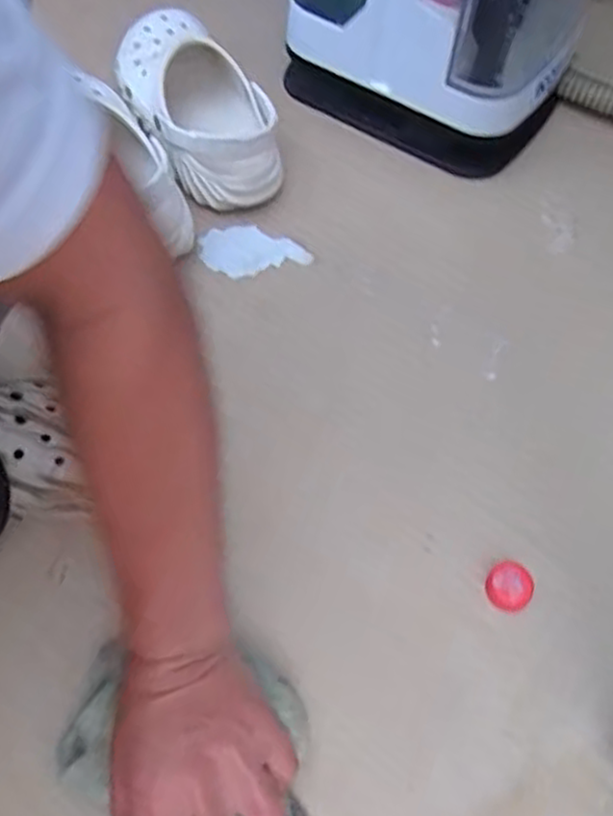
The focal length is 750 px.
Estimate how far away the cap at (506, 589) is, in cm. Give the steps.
Edge pixels: (510, 560), (510, 613)
Actual span ≈ 3.4 cm
Span in the image = 613 - 560 = 53 px
Distance = focal length * actual span / span in the image = 750 * 3.4 / 53 = 48.1 cm
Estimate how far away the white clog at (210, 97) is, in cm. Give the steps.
Edge pixels: (143, 16), (265, 203)
Actual span ≈ 20.2 cm
Span in the image = sqrt((265 - 143)^2 + (203 - 16)^2) = 223 px
Distance = focal length * actual span / span in the image = 750 * 20.2 / 223 = 67.9 cm
